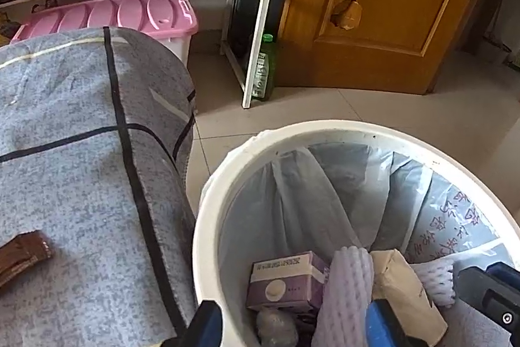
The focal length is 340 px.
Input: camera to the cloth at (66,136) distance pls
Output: I'd estimate 19.2 centimeters.
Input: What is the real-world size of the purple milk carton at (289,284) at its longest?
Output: Around 5.3 centimeters long.
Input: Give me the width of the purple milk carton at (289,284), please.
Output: That'd be about 3.7 centimeters.
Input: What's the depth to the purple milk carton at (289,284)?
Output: 22.4 centimeters, roughly.
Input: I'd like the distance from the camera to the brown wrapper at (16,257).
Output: I'd estimate 12.6 centimeters.
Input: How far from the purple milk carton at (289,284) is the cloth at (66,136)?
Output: Best guess: 18.4 centimeters.
